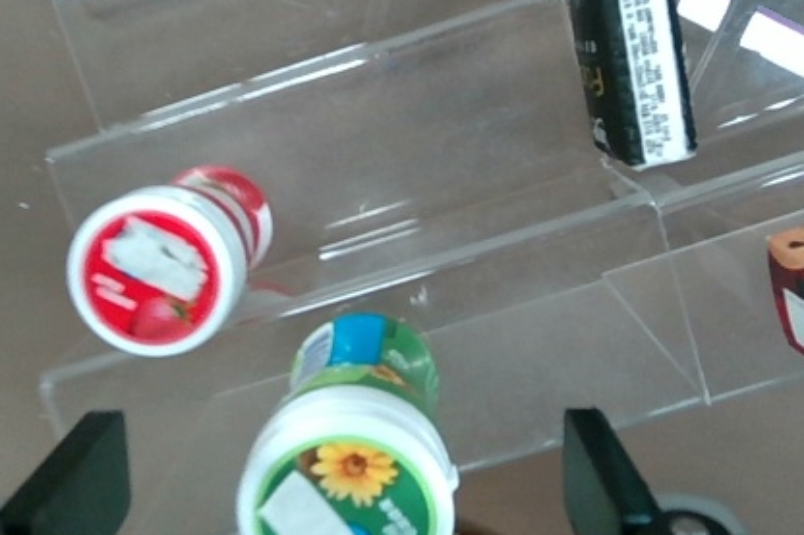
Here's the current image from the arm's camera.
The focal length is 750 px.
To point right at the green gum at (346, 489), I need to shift 0.002 meters left and 0.030 meters down.
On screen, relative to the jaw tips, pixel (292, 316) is higher.
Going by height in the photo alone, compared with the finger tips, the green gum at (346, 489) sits lower.
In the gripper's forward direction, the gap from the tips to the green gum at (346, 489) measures 0.022 meters.
